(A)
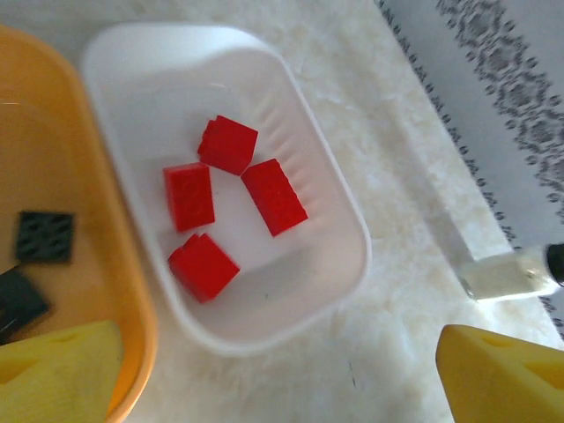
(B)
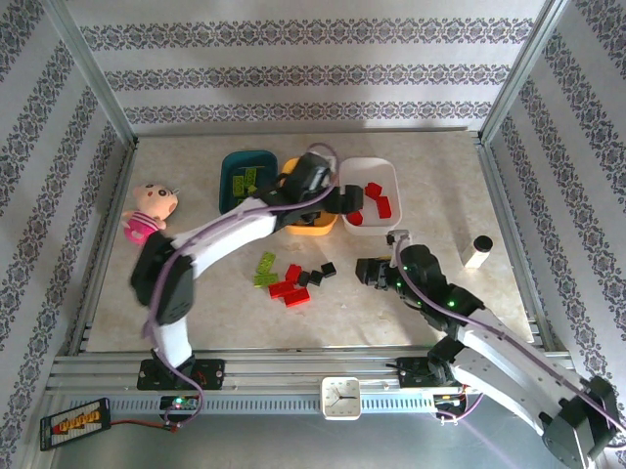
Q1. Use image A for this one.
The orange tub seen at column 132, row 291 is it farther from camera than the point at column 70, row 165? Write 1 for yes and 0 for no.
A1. 0

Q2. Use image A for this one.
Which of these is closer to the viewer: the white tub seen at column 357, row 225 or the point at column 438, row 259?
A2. the white tub seen at column 357, row 225

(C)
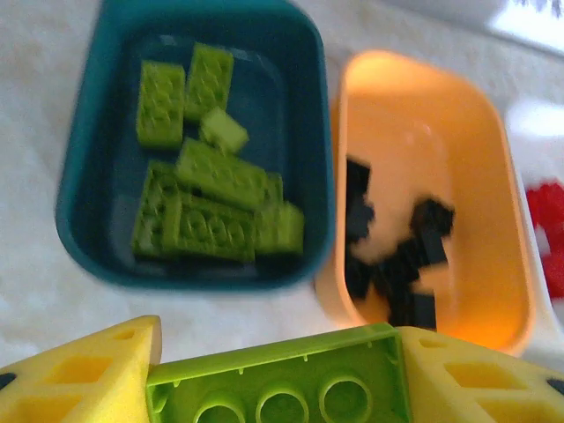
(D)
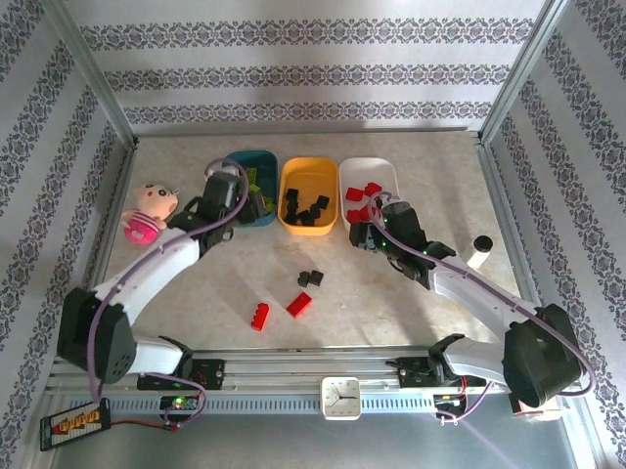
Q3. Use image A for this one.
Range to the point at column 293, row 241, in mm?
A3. approximately 321 millimetres

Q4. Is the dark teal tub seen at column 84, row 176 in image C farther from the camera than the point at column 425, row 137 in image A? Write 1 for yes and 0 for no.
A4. 0

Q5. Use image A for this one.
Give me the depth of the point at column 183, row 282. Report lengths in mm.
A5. approximately 256 millimetres

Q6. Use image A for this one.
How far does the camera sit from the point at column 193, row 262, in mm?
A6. approximately 244 millimetres

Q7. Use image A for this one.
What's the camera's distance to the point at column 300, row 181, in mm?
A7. approximately 322 millimetres

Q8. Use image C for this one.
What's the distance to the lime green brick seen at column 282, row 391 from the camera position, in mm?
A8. approximately 78 millimetres

